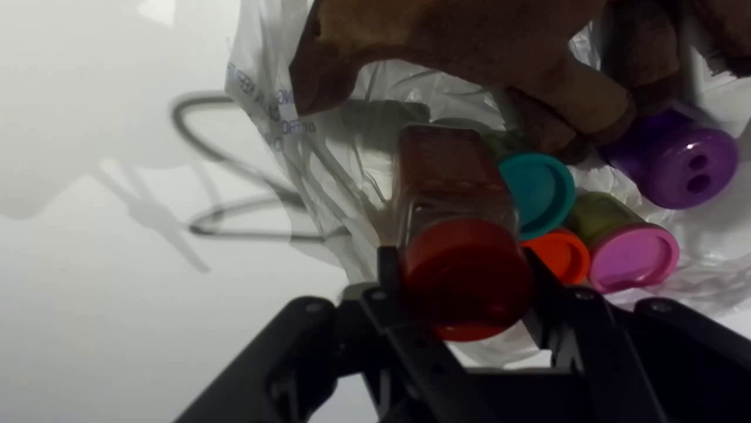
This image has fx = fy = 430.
The breadth of the red-capped bottle is about 4.2 cm.
The distance separating the red-capped bottle located at (467, 274) and the brown toy animal located at (494, 42) is roughly 10.0 cm.
